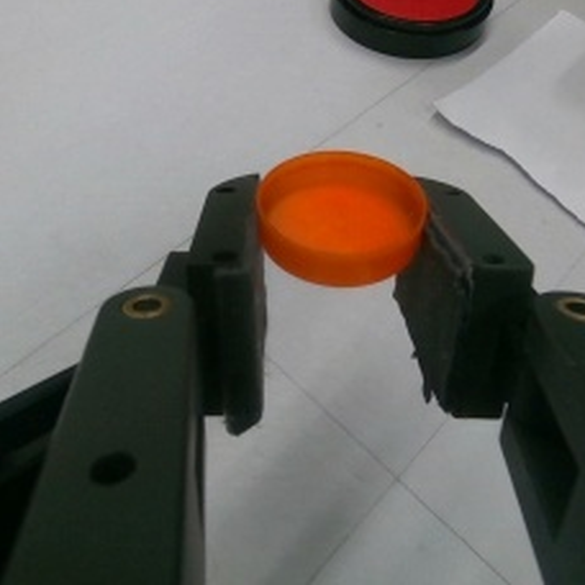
Set the gripper width for the orange cap: how wide is it?
1) 1 inch
2) 2 inches
1
camera to the orange cap distance pls
(Unit: inches) Round it.
4 inches
